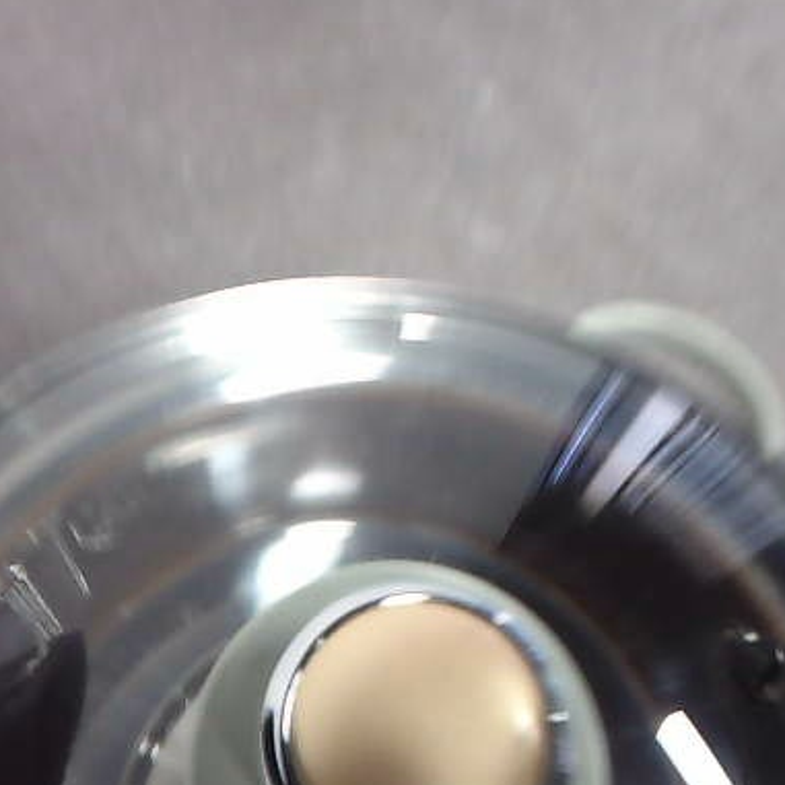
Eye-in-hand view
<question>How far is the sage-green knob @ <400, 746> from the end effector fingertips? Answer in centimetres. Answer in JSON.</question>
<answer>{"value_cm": 1.6}</answer>
